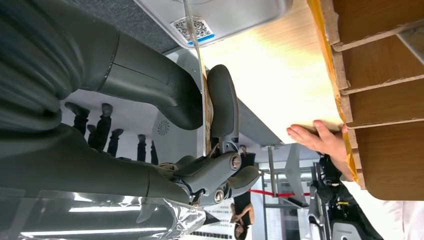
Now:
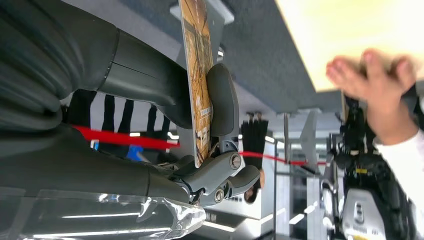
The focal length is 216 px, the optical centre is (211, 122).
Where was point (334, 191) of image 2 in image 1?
[320, 225]
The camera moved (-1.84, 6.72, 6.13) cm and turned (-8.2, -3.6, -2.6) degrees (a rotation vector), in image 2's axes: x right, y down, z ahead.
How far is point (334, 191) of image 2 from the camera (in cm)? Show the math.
Match in image 1: (320, 225)
Lens distortion: small
Corrected for the turn = (320, 225) rotated by (8.2, 3.6, 2.6) degrees = (327, 197)
Shift in x = 327 - 334 = -7 px, too small to triangulate
Depth by eye ≈ 160.3 cm
